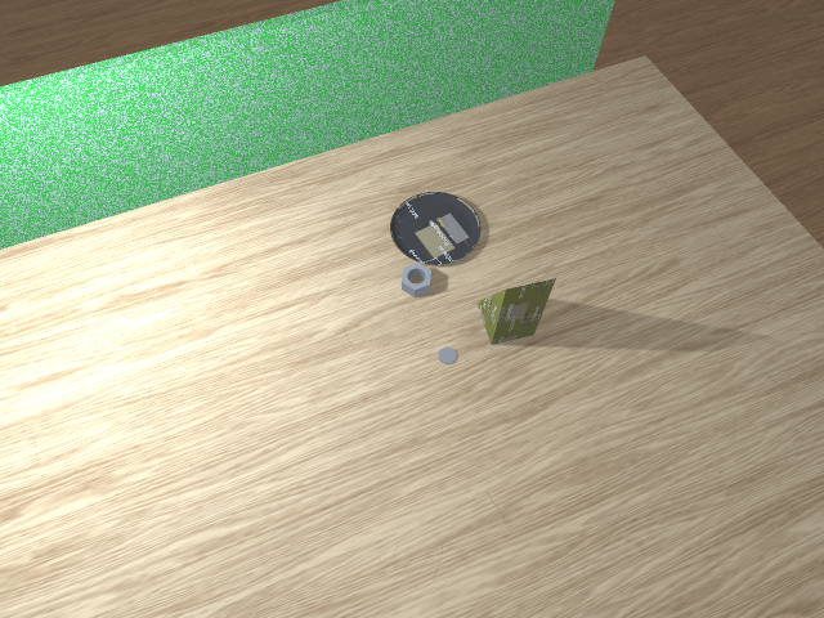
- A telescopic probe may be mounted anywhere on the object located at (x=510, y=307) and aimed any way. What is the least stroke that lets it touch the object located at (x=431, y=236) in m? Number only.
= 0.066
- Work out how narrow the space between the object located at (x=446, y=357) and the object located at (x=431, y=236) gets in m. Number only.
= 0.123
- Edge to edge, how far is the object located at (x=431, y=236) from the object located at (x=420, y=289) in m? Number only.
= 0.008
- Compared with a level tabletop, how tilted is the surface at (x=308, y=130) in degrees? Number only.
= 90
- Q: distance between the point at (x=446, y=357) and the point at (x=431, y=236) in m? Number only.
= 0.192
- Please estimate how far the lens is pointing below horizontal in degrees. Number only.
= 61
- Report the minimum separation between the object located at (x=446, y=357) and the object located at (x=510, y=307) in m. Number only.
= 0.048
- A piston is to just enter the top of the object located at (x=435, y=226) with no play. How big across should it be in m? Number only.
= 0.128
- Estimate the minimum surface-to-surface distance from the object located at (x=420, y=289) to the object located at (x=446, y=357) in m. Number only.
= 0.085
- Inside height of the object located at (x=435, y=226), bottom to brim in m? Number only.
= 0.008
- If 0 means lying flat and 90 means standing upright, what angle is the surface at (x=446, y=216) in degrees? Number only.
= 0
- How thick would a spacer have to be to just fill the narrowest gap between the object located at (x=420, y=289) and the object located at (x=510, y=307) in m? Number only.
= 0.065
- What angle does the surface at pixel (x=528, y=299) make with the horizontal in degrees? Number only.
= 90
